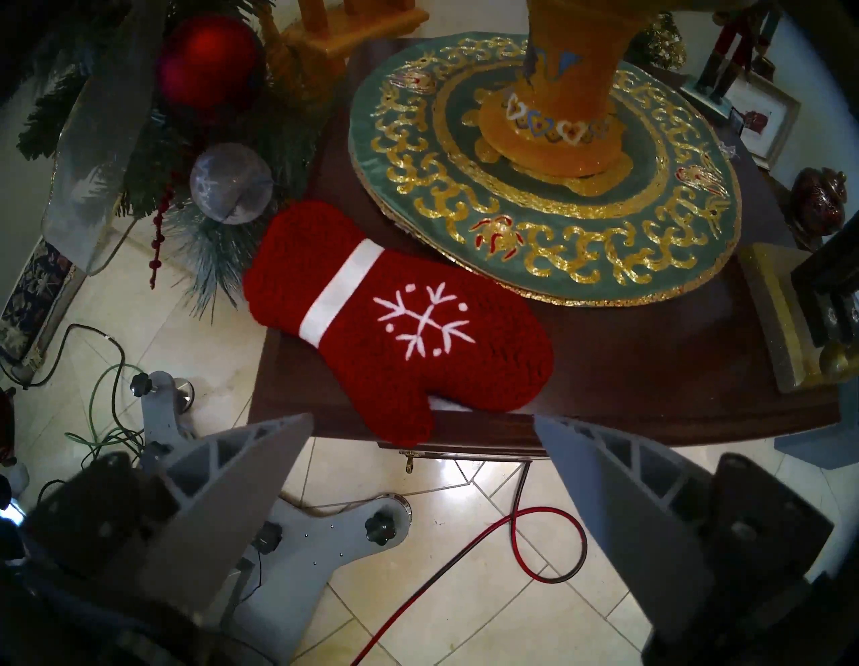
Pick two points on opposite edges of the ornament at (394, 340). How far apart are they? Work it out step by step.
True size ≈ 12.1 cm
Edges: (246, 272), (528, 401)
Size in pixels = √((528 - 246)² + (401 - 272)²) = 310 px
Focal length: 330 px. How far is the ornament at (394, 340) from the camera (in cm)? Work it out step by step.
Distance from the camera = focal length · true size / size in pixels = 330 · 12.1 / 310 = 12.9 cm
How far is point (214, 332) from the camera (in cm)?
89.4
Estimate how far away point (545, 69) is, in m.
0.14
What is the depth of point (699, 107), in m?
0.21
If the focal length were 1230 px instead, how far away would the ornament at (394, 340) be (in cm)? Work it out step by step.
Distance from the camera = focal length · true size / size in pixels = 1230 · 12.1 / 310 = 48.0 cm
